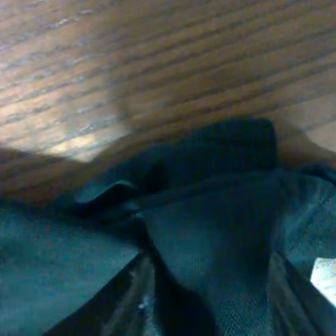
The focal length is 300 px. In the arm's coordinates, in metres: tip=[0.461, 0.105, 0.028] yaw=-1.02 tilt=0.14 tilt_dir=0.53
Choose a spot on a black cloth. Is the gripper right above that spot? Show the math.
Black cloth: pixel (222, 215)
Spot straight below the gripper: (209, 267)
Offset right in the picture ~ 0.004 m
Offset up in the picture ~ 0.015 m
Picture right, in the arm's axes = (cos(yaw), sin(yaw)) = (cos(-1.02), sin(-1.02)) = (0.523, -0.852)
Picture up, in the arm's axes = (-sin(yaw), cos(yaw)) = (0.852, 0.523)
Move = offset right * picture right + offset up * picture up = 0.004 * (0.523, -0.852) + 0.015 * (0.852, 0.523) = (0.015, 0.004) m
New position = tip + move = (0.461, 0.105) + (0.015, 0.004) = (0.476, 0.109) m
Distance to move = sqrt(0.015**2 + 0.004**2) = 0.016 m
Lined up (within 0.02 m)? 0.016 < 0.02, so yes
